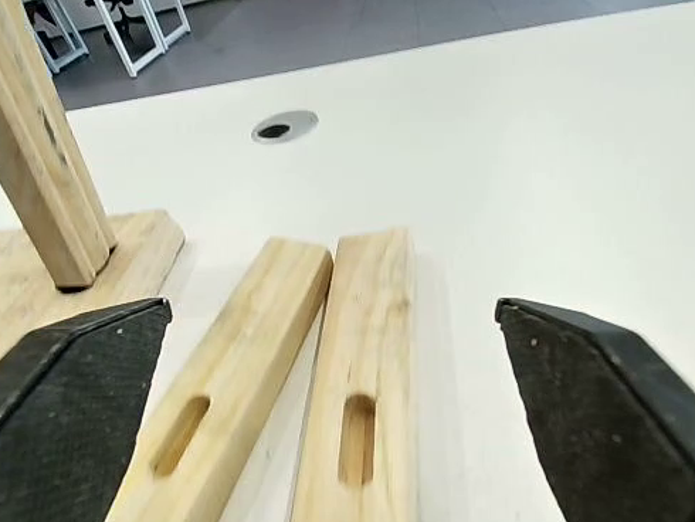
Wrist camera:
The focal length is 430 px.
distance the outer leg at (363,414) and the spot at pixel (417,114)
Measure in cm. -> Approximately 25.9 cm.
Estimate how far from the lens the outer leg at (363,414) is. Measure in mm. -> Around 142 mm.
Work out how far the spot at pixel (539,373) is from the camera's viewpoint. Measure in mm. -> About 82 mm from the camera.
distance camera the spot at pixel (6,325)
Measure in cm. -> 20.2 cm.
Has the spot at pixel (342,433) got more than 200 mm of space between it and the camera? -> No.
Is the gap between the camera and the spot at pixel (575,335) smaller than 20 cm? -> Yes.
